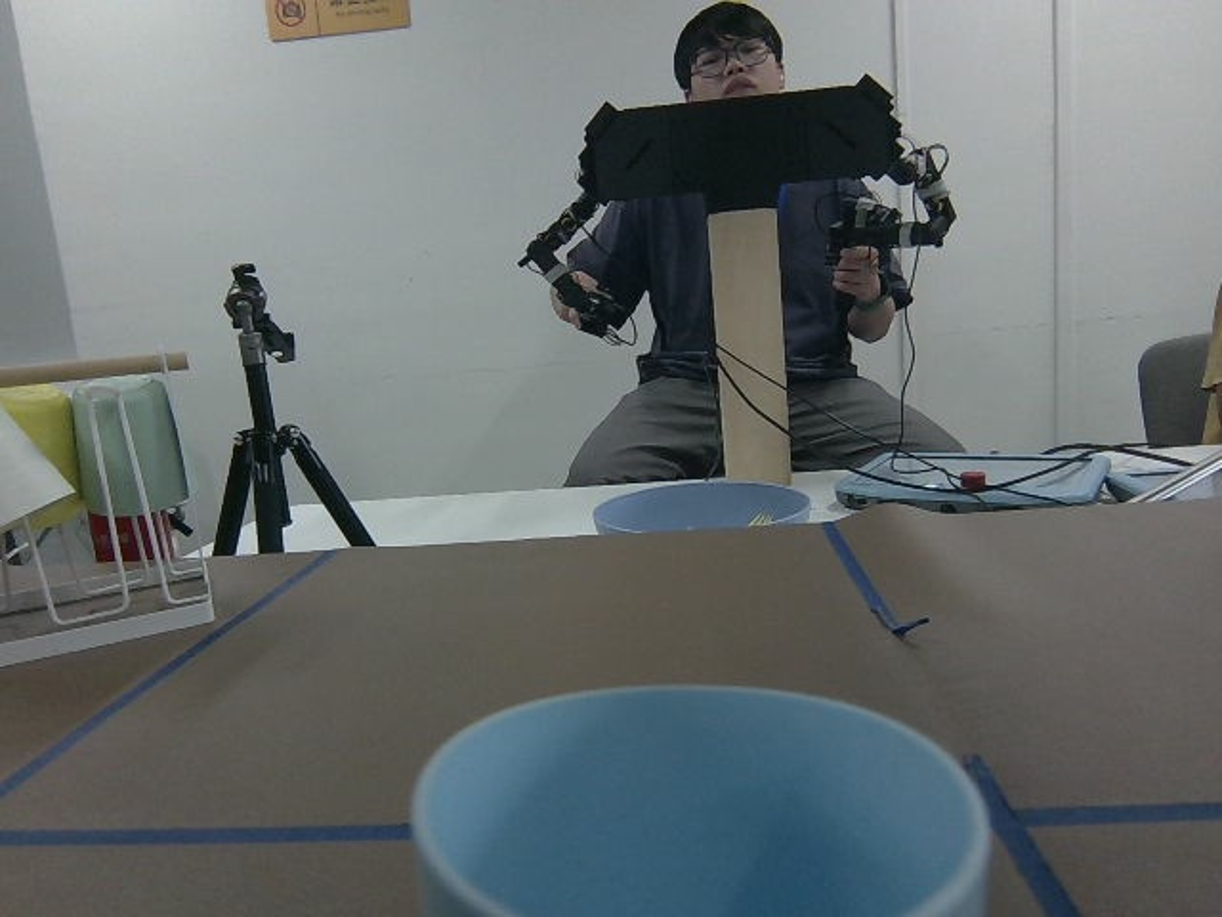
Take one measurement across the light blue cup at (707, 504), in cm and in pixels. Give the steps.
Physical size ~ 19.9 cm
Opposite edges: (594, 512), (809, 498)
Apparent size = sqrt((809 - 594)**2 + (512 - 498)**2) = 215 px
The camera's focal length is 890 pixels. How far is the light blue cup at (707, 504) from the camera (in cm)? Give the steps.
Distance from the camera = focal length * physical size / apparent size = 890 * 19.9 / 215 = 82.4 cm
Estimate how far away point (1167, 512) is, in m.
0.639
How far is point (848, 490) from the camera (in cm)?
111.9
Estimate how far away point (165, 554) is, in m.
0.645
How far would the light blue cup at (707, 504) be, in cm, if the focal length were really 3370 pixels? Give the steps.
Distance from the camera = focal length * physical size / apparent size = 3370 * 19.9 / 215 = 311.9 cm
